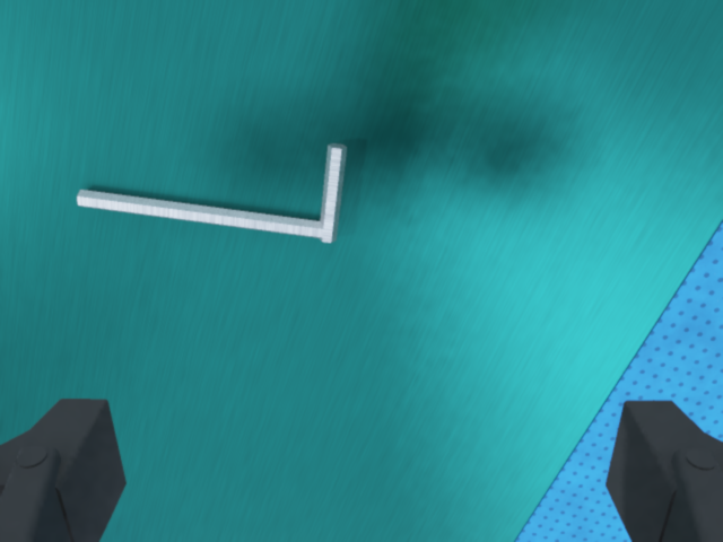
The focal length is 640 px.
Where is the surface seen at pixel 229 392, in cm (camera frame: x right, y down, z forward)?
(-5.0, 4.6, 24.4)

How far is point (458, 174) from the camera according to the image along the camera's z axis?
0.660ft

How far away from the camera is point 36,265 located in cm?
22.3

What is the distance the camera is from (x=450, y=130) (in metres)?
0.20

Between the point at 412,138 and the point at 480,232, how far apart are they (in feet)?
0.13

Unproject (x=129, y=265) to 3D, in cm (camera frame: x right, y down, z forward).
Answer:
(-8.0, -0.2, 22.2)

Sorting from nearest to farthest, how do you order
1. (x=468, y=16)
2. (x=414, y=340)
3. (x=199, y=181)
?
(x=468, y=16)
(x=199, y=181)
(x=414, y=340)

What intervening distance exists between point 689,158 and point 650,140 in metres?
0.01

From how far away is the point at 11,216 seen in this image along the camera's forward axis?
21.5cm

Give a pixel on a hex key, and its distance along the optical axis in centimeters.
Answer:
(237, 217), 20.6 centimeters

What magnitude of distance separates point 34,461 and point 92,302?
0.13m

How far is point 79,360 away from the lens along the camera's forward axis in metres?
0.24

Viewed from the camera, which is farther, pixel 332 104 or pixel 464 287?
pixel 464 287

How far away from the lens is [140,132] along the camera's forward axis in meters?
0.20

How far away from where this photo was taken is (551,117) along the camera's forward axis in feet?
0.63

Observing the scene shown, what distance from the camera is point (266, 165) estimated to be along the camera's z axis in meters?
0.20

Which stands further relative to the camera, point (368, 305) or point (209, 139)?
point (368, 305)

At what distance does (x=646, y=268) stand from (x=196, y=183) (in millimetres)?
151
